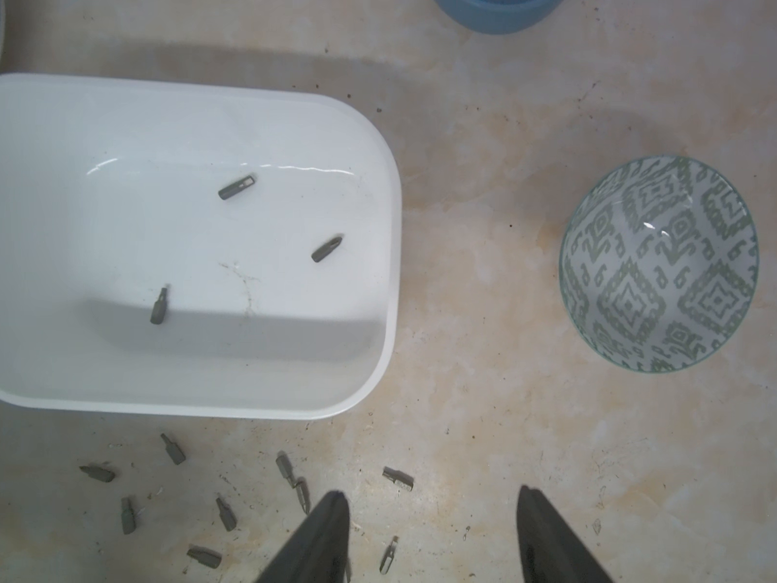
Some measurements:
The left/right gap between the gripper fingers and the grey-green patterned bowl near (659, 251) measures 0.157 meters right.
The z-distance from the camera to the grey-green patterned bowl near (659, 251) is 0.232 meters.
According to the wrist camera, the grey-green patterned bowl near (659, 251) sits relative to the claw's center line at 0.015 meters up.
